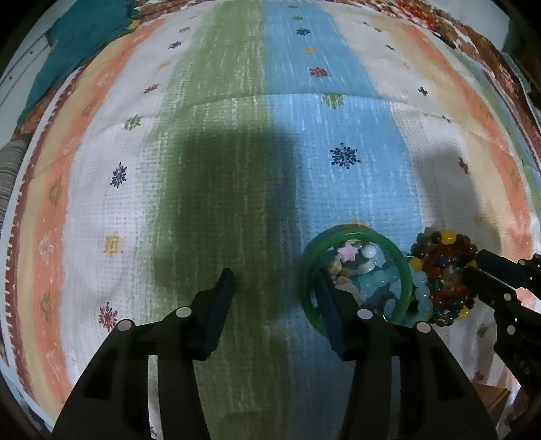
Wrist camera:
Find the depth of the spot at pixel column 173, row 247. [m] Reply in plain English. Somewhere near 0.126 m.
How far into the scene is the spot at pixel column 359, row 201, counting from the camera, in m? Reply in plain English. Roughly 0.137 m from the viewpoint.
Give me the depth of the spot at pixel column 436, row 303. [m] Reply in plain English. Somewhere near 0.103 m.
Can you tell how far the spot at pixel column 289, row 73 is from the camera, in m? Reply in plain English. 0.171 m, roughly.
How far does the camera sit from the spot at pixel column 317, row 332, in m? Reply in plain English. Depth: 0.115 m.
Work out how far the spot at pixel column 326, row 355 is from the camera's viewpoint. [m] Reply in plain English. It's about 0.111 m away.
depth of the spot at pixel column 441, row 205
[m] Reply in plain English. Depth: 0.135 m.
